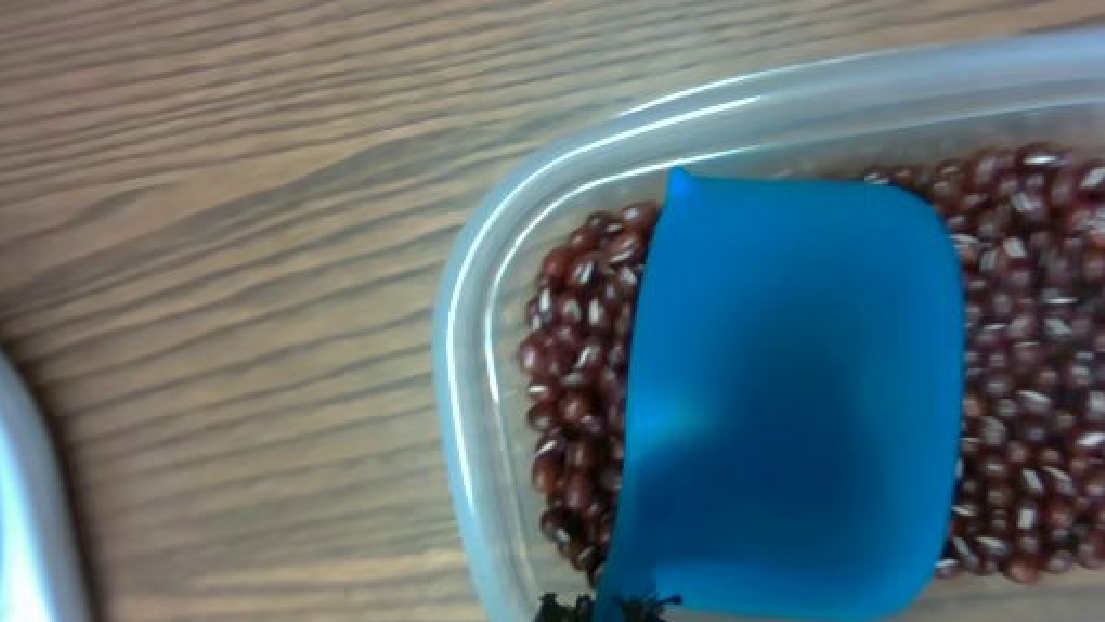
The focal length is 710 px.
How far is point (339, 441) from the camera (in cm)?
20.8
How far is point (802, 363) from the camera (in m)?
0.124
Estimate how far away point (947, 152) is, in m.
0.181
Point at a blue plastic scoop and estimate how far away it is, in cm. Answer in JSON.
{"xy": [798, 380], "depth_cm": 12.3}
